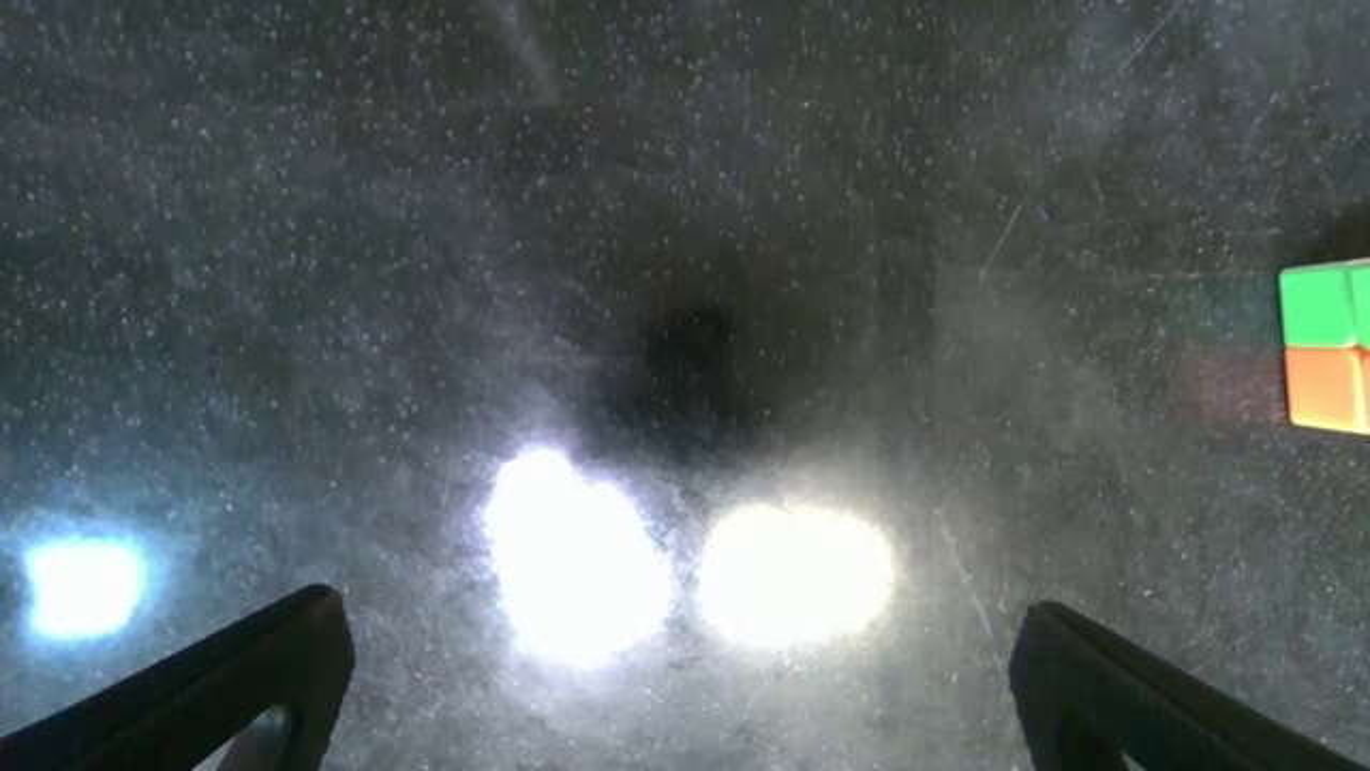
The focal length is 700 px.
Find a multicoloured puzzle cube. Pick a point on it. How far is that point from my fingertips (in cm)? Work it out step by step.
Where the fingertips would meet: at (683, 607), depth ≈ 9.9 cm
Multicoloured puzzle cube: at (1323, 290), depth ≈ 21.0 cm
Forward = object depth - fingertip depth = 21.0 - 9.9 = 11.1 cm
Right of the fingertips ≈ 19.4 cm
Down from the fingertips ≈ -6.1 cm
Straight-line distance = √(forward² + right² + down²) = √(11.1² + 19.4² + (-6.1)²) = 23.2 cm
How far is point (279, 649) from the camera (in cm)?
8.0
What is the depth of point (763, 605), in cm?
22.9
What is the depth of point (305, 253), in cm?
22.3
